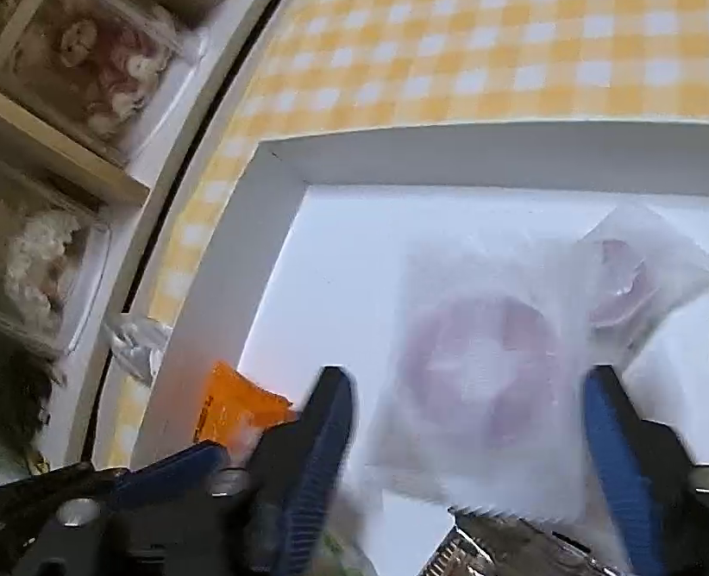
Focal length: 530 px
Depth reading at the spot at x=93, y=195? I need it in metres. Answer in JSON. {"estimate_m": 0.507}
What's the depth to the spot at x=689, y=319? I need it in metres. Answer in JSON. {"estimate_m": 0.176}
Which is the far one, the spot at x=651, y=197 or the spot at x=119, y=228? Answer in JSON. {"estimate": "spot at x=119, y=228"}
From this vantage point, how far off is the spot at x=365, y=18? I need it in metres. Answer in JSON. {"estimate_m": 0.369}
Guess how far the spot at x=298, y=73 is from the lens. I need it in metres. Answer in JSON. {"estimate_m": 0.387}
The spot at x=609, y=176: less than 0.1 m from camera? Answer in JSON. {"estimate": false}
